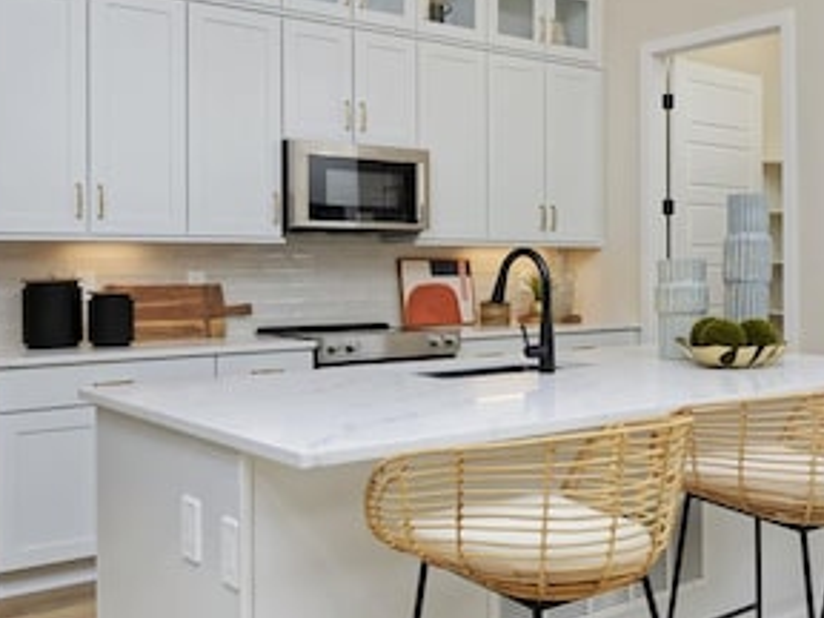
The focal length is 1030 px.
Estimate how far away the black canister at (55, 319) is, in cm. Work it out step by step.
Edge pixels: (51, 279), (51, 350)
Real size ≈ 27.0 cm
Size in the image = 350 − 279 = 71 px
Distance from the camera = focal length × real size / size in the image = 1030 × 27.0 / 71 = 391.7 cm
